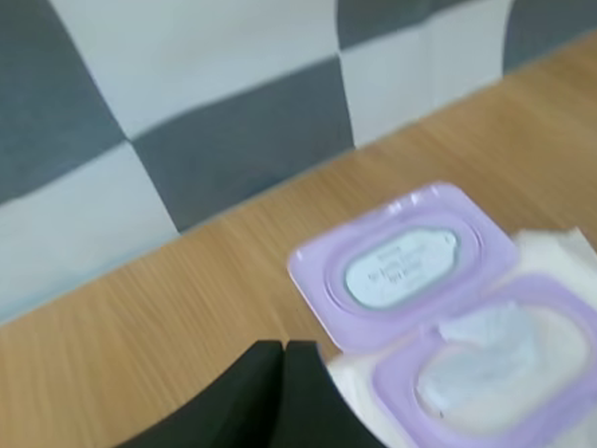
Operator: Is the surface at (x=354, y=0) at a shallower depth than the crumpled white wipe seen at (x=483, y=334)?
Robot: no
